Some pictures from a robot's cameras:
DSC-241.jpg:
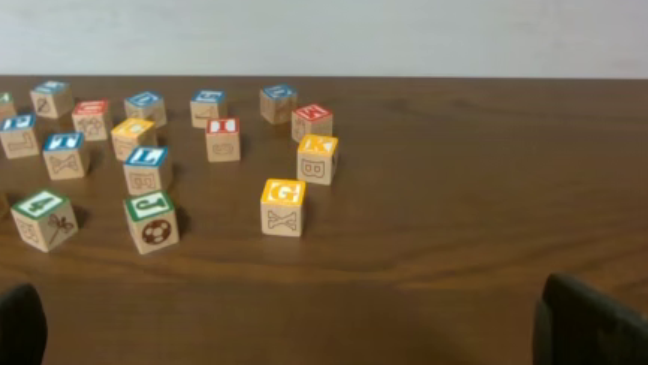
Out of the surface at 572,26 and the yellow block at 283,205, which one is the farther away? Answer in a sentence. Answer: The surface at 572,26 is the more distant one.
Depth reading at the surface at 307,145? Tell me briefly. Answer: 410 mm, roughly.
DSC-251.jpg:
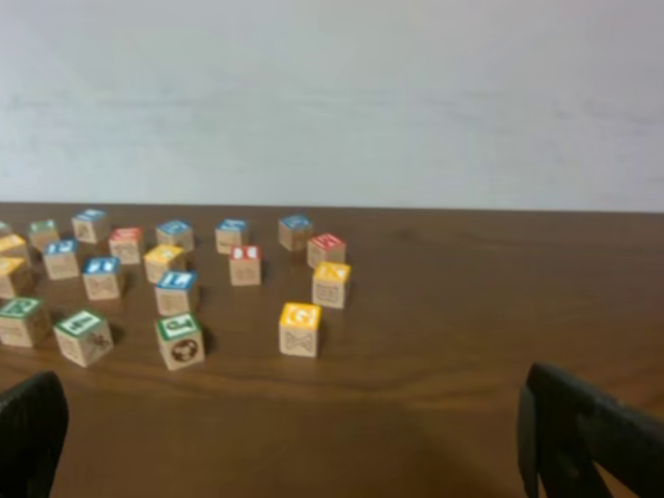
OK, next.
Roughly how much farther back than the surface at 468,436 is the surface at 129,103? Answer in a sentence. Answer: My estimate is 253 mm.
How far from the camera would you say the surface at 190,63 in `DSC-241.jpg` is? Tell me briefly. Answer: Estimated at 600 mm.
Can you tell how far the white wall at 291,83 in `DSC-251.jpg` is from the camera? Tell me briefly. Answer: 555 mm from the camera.
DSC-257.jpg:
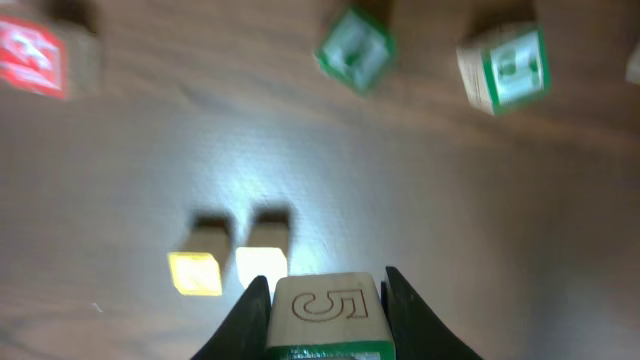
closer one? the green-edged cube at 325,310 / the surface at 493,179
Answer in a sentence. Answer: It's the green-edged cube at 325,310.
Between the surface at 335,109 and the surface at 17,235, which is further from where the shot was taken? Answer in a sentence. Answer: The surface at 17,235 is the farther one.
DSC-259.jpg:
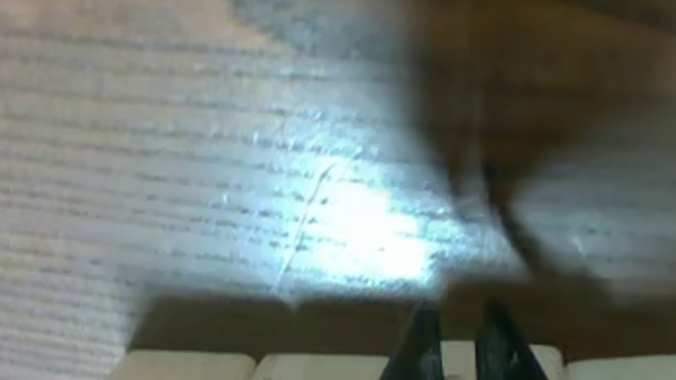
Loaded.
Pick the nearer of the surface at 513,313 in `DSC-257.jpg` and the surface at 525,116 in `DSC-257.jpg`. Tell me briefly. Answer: the surface at 525,116 in `DSC-257.jpg`
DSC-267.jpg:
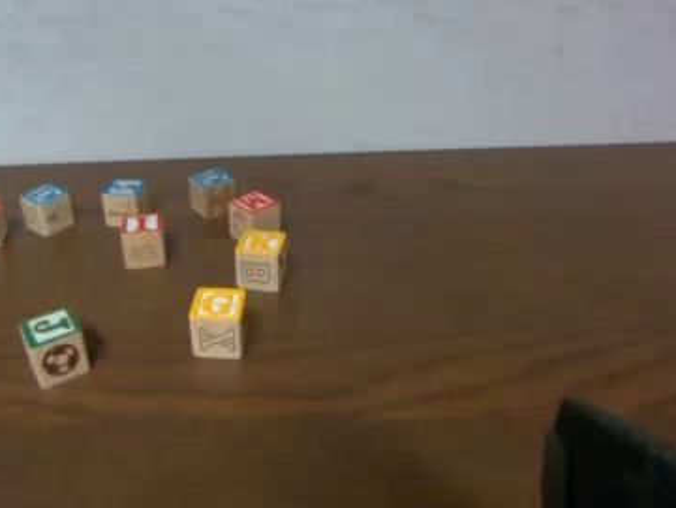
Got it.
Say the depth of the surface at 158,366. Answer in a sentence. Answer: The depth is 347 mm.
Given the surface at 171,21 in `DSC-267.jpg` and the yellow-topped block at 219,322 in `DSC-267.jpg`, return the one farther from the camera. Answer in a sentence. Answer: The surface at 171,21 in `DSC-267.jpg` sits farther back.
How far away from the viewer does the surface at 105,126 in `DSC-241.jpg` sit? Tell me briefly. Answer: Estimated at 463 mm.
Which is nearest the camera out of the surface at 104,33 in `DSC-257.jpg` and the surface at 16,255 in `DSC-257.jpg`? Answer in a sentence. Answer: That would be the surface at 104,33 in `DSC-257.jpg`.
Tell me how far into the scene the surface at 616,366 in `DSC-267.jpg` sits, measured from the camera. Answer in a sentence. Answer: I'd estimate 377 mm.
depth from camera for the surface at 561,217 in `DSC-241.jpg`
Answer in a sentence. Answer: The camera is 394 mm from the surface at 561,217 in `DSC-241.jpg`.
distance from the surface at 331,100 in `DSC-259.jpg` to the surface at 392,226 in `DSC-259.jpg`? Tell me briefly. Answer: 26 mm
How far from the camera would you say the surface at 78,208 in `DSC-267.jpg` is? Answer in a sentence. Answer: It's 510 mm away.
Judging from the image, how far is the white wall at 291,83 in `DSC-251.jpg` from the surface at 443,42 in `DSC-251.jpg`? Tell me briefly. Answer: About 185 mm, straight-line.
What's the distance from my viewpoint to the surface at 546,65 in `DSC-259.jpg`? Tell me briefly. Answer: About 100 mm from the camera.
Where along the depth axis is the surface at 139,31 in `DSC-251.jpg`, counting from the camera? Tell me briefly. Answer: Maybe 519 mm.
